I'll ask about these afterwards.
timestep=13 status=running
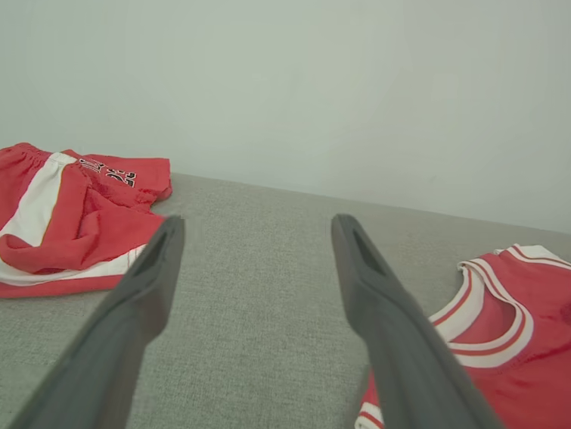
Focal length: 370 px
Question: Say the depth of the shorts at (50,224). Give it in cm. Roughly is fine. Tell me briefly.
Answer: Close to 30 centimetres.

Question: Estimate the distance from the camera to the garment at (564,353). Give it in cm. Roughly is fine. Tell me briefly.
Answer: 28 centimetres or so.

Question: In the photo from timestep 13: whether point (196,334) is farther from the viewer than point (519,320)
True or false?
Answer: false

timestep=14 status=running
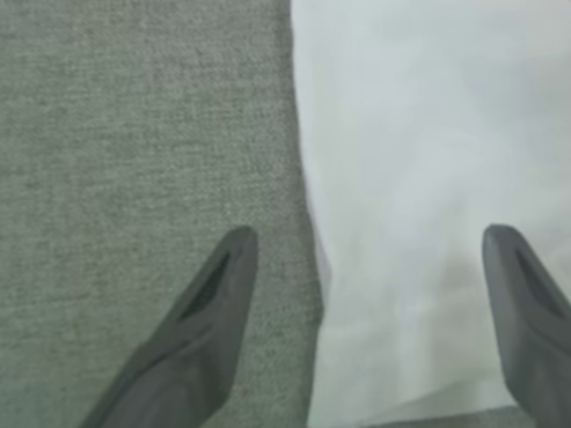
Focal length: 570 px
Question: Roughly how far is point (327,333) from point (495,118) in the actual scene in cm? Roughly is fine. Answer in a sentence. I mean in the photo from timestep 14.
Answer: I get 6 centimetres.

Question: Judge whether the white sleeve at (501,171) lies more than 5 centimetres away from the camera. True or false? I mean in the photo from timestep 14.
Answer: true

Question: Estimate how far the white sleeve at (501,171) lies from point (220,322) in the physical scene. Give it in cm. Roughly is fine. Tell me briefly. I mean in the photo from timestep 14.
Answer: Somewhere around 7 centimetres.

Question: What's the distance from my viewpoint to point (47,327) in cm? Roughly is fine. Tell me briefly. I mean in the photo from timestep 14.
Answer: About 10 centimetres.

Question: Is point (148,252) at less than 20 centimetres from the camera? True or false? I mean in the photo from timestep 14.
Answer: true

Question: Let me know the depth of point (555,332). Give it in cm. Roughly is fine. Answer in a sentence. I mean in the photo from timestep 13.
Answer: Its depth is about 29 centimetres.

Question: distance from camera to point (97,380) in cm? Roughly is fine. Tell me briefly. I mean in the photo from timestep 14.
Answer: Looks like 10 centimetres.

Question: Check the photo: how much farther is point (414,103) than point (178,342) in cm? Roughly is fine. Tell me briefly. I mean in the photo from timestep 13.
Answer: About 37 centimetres.

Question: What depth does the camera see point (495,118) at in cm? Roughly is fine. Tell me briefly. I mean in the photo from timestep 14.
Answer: Looks like 12 centimetres.

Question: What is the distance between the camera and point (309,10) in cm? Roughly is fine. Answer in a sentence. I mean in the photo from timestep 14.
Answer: It's about 12 centimetres away.

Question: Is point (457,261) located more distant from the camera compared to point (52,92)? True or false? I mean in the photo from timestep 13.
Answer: false

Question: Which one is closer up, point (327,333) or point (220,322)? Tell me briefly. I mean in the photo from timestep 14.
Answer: Should be point (220,322).

